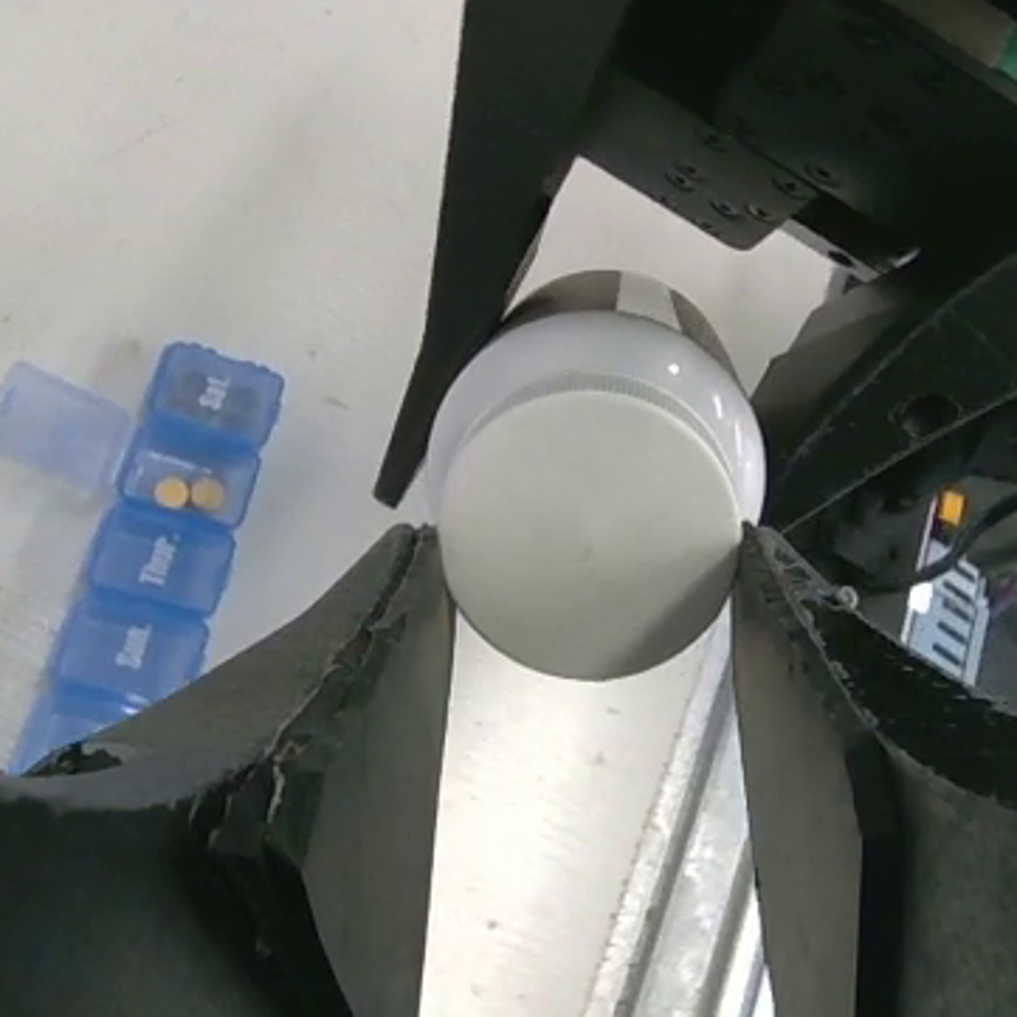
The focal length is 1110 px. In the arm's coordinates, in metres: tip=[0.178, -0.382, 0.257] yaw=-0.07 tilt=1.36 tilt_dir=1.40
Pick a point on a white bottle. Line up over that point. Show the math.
White bottle: at (598, 446)
Going straight down, the gripper lands at: (596, 550)
Error right in the image ≈ -0.008 m
Error up in the image ≈ 0.007 m
Image right, in the arm's axes = (cos(yaw), sin(yaw)) = (cos(-0.07), sin(-0.07)) = (0.998, -0.070)
Image up, in the arm's axes = (-sin(yaw), cos(yaw)) = (0.070, 0.998)
Move = error right × image right + error up × image up = -0.008 × (0.998, -0.070) + 0.007 × (0.070, 0.998) = (-0.007, 0.008) m
New position = tip + move = (0.178, -0.382) + (-0.007, 0.008) = (0.171, -0.374) m
Distance to move = √((-0.007)² + 0.008²) = 0.011 m
Lined up before moving (within 0.02 m)? 0.011 < 0.02, so yes
